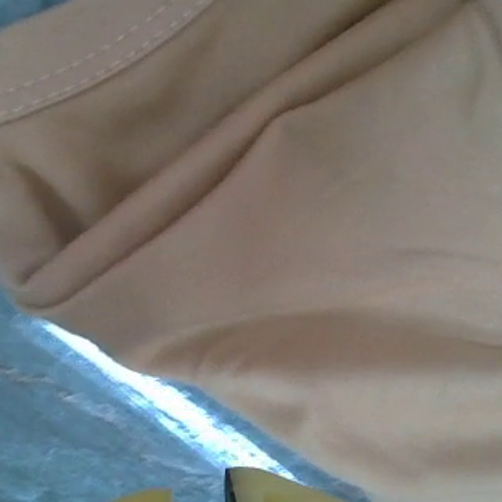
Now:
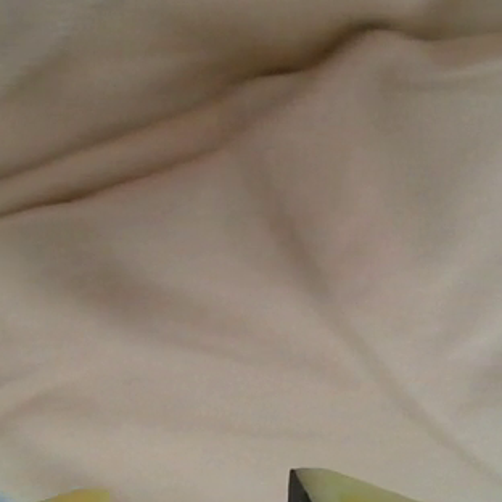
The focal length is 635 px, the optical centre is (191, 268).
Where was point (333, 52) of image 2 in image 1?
out of view
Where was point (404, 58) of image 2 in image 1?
out of view
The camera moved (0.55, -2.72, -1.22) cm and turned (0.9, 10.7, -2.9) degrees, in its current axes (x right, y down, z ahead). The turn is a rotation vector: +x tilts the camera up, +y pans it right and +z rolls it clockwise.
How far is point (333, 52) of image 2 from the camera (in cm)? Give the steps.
Same point in image 1: out of view, so can't triangulate
Estimated depth ≈ 11.4 cm
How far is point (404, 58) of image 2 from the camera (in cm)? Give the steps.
Same point in image 1: out of view, so can't triangulate
Estimated depth ≈ 11.6 cm
